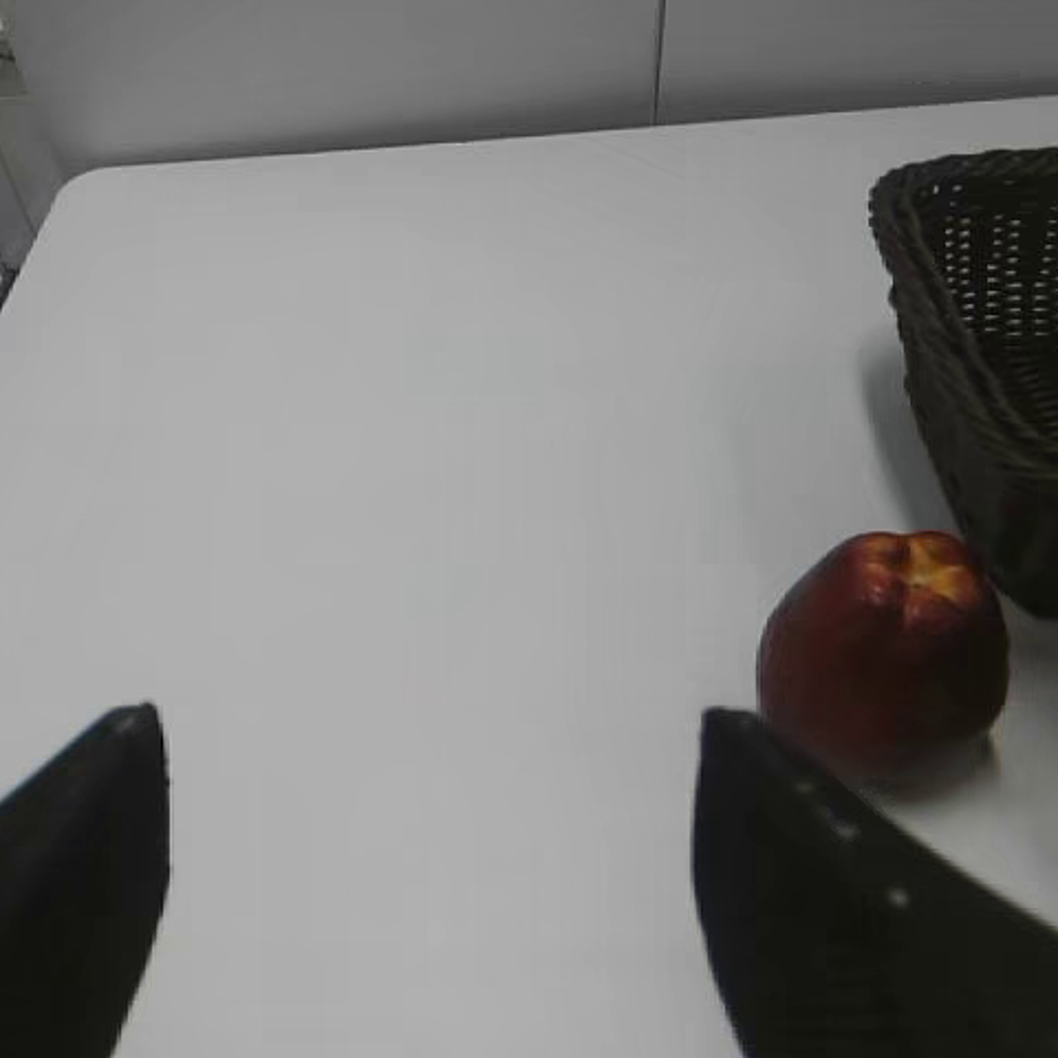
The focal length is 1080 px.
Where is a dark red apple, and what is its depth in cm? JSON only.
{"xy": [884, 649], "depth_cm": 33.7}
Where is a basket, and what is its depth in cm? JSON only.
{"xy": [992, 241], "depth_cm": 46.4}
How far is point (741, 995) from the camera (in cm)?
10.5
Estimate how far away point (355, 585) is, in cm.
45.7
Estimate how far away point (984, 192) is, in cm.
45.2
